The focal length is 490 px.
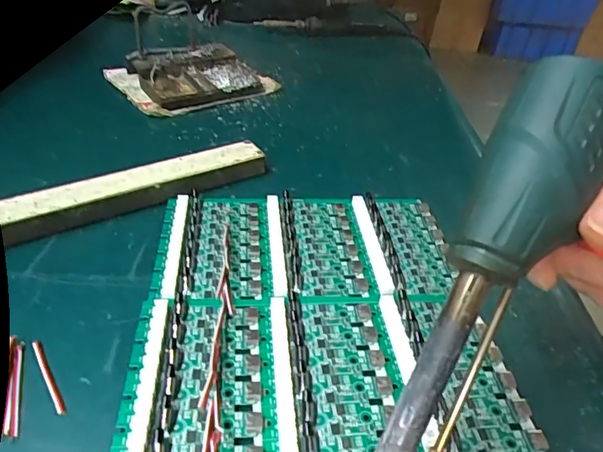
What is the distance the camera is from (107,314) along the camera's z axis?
267 mm

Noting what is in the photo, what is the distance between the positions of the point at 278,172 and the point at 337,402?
211mm

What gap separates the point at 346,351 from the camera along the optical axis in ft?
0.835

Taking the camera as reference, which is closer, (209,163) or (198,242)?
(198,242)

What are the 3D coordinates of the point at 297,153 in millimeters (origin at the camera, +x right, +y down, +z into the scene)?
(-4, -63, 423)

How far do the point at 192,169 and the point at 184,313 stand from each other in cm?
12.8

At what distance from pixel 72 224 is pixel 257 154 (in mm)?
142

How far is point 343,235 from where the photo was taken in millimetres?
330

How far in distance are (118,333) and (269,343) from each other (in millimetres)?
80

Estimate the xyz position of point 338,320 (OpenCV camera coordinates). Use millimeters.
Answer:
(20, 52, 271)

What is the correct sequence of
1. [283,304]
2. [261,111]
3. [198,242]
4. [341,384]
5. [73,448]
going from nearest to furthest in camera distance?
[73,448] < [341,384] < [283,304] < [198,242] < [261,111]

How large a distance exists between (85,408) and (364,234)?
0.195m

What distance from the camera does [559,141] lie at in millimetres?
171

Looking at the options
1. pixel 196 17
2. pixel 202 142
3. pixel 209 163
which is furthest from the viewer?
pixel 196 17

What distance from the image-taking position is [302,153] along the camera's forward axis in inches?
16.68

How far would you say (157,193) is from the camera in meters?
0.341

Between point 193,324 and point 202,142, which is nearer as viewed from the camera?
point 193,324

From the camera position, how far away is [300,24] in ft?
2.163

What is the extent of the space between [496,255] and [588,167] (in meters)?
0.045

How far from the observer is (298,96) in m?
0.517

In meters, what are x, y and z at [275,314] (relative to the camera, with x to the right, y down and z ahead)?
(-0.014, 0.049, 0.268)

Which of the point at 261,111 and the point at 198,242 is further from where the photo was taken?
the point at 261,111

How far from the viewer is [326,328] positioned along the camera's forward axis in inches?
10.44
